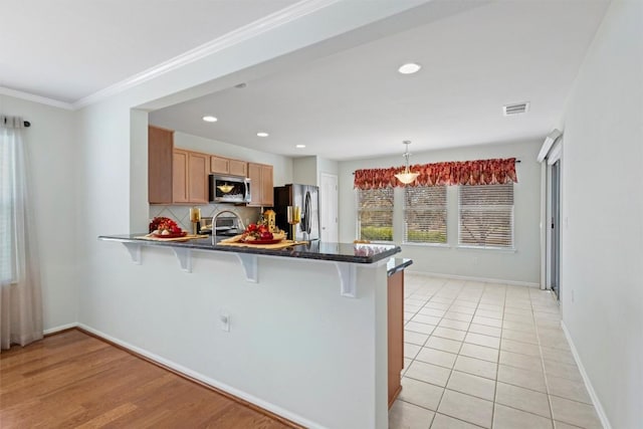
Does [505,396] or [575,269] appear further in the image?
[575,269]

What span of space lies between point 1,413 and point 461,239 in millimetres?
6227

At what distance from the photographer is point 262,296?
2.08m

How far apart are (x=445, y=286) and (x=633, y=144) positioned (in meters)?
4.25

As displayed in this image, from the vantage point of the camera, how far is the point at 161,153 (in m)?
3.44

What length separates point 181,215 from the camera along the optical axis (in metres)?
4.79

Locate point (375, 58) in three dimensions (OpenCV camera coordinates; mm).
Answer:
(420, -1218, 2447)

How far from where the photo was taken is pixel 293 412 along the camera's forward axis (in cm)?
195

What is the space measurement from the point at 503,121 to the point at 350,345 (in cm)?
385

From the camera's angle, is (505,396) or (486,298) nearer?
(505,396)

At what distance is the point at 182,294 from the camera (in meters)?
2.52

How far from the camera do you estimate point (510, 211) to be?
18.2 feet

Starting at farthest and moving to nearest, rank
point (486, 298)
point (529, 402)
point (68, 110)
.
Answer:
1. point (486, 298)
2. point (68, 110)
3. point (529, 402)

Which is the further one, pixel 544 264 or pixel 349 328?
pixel 544 264

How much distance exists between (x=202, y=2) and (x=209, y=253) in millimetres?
1605

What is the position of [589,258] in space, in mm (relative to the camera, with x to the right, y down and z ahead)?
(1955, 323, 2285)

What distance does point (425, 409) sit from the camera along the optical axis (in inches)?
82.7

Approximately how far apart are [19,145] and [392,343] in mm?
3890

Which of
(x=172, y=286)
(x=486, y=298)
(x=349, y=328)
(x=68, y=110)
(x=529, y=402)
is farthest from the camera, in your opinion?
(x=486, y=298)

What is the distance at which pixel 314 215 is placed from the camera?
6.40m

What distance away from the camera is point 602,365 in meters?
1.97

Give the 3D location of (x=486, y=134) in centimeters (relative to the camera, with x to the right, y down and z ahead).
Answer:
(257, -125, 486)

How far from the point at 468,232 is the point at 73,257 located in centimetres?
606
